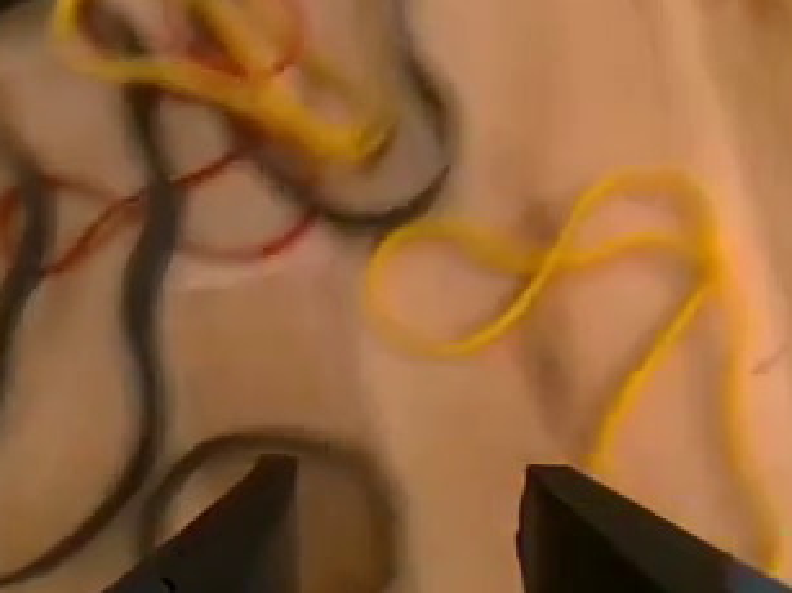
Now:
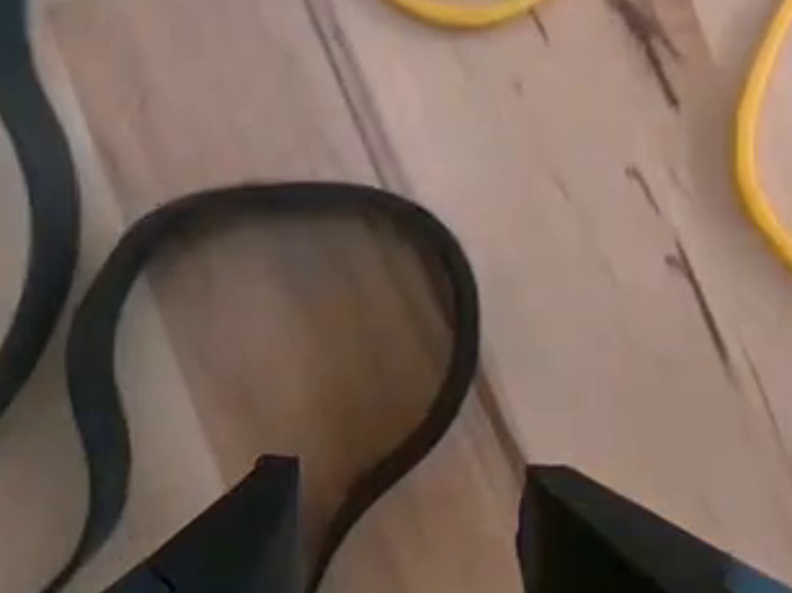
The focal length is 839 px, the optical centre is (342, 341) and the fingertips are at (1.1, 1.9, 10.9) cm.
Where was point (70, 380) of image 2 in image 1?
[137, 542]
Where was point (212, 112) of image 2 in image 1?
[262, 379]
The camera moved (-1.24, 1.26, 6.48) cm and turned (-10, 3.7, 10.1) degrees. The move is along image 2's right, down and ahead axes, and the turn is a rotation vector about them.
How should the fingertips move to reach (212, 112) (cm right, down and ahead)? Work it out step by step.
Match in image 1: (262, 379)
Lens distortion: small
Without the rotation = (262, 379) rotated by (10, -3.7, -10.1) degrees = (201, 251)
Parallax in y = 251 - 112 = 139 px
Pixels from centre = 251 - 341 = -90 px
Depth = (focal length * move down - pixels from centre * move ahead) / parallax = (839 * 1.26 - (-90) * 6.48) / 139 = (1057.14 - (-583.2)) / 139 = 1640.34 / 139 = 11.8 cm
Right of the camera = (x - centre x) * depth / focal length = (212 - 342) * 11.8 / 839 = -1.8 cm
Down from the camera = (y - centre y) * depth / focal length = (112 - 341) * 11.8 / 839 = -3.2 cm
Offset = (right, down, depth) - fingertips = (-1.8, -3.2, 11.8) - (1.1, 1.9, 10.9) = (-2.9, -5.1, 0.9) cm
Between the fingers? no
